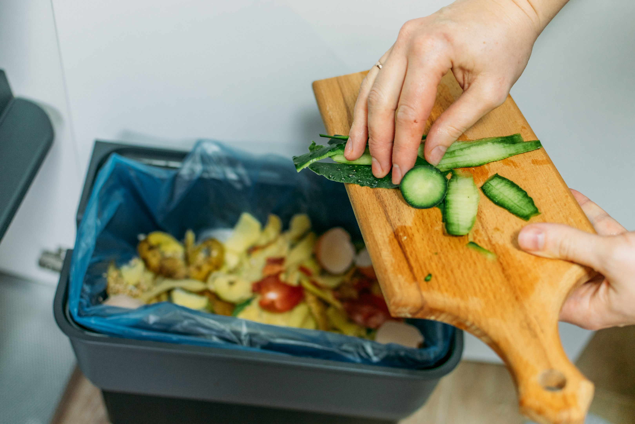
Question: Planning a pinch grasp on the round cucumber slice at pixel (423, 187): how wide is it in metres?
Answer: About 0.033 metres

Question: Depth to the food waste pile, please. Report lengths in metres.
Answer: About 0.645 metres

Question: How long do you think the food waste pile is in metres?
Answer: About 0.306 metres

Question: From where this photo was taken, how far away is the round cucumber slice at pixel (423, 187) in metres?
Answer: About 0.466 metres

